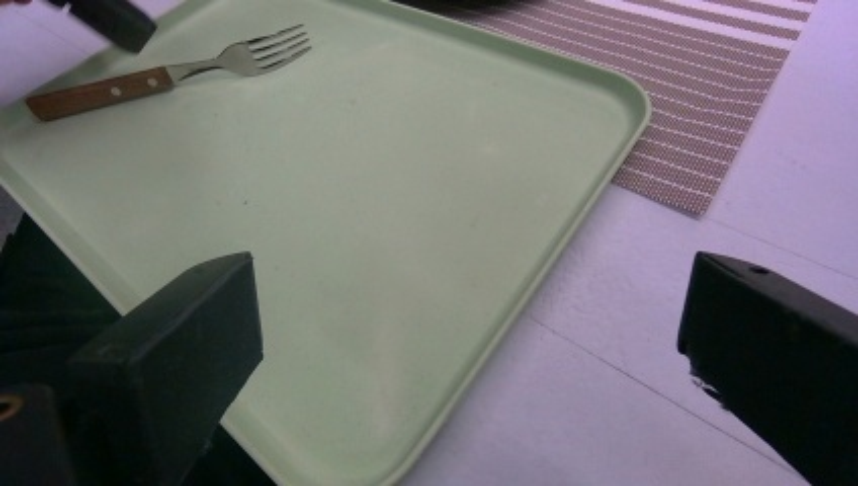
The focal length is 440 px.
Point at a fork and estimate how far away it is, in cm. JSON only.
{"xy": [258, 55], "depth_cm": 33.0}
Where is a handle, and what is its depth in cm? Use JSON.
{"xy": [61, 104], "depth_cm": 31.0}
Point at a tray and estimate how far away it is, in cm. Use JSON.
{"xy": [401, 167], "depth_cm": 25.0}
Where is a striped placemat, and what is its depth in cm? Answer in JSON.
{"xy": [701, 49], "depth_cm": 27.6}
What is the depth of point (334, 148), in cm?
26.5
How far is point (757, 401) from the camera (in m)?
0.076
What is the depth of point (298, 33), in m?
0.340
